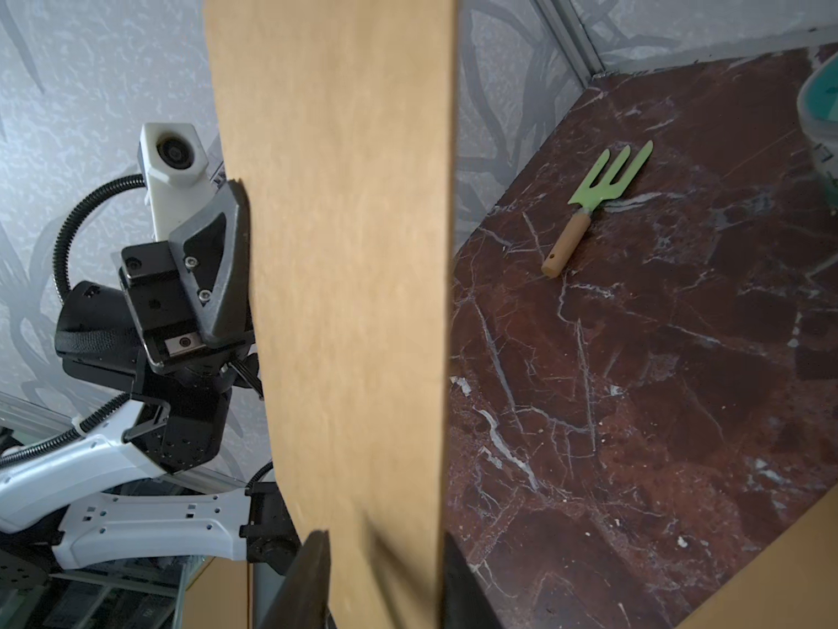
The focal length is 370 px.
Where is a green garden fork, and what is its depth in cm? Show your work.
Position in the image: (588, 194)
Opposite edges: (542, 271), (630, 147)
Size in the image = sqrt((630 - 542)^2 + (271 - 147)^2) = 152 px
Physical size: about 19.3 cm
Distance from the camera = focal length * physical size / size in the image = 370 * 19.3 / 152 = 47.0 cm
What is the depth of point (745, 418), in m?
0.276
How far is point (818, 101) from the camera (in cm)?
26.0
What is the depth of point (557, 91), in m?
0.652
